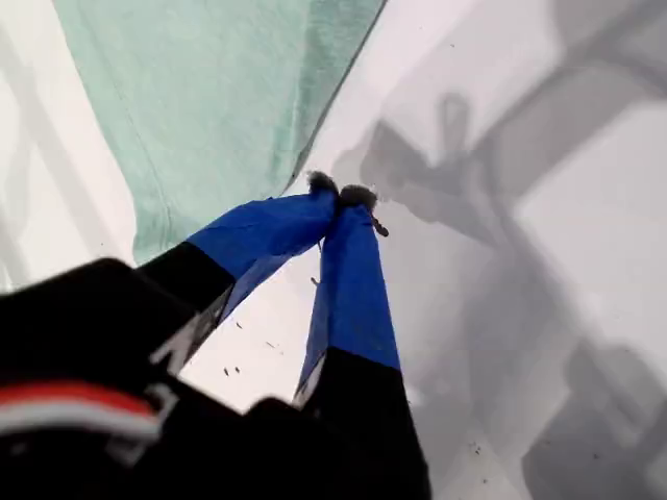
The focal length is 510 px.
What is the depth value of the spot at column 534, row 134? [inches] Tell me briefly.
=> The camera is 6 in from the spot at column 534, row 134.
How much distance separates the camera from the spot at column 131, row 172? [inches] Tell me briefly.
=> Maybe 12 in.
Give the depth of the spot at column 23, row 54 relative to the camera. [inches] Tell me briefly.
=> It's roughly 15 in from the lens.
Estimate the camera's range to the spot at column 557, row 139. [inches] Tell me briefly.
=> I'd estimate 6 in.
From where this photo was taken, how far away is the spot at column 441, row 453? [inches] Tell me briefly.
=> The spot at column 441, row 453 sits about 8 in away.
Which is the more distant of the spot at column 290, row 28 and the spot at column 264, row 357? Tell me briefly.
=> The spot at column 264, row 357 sits farther back.
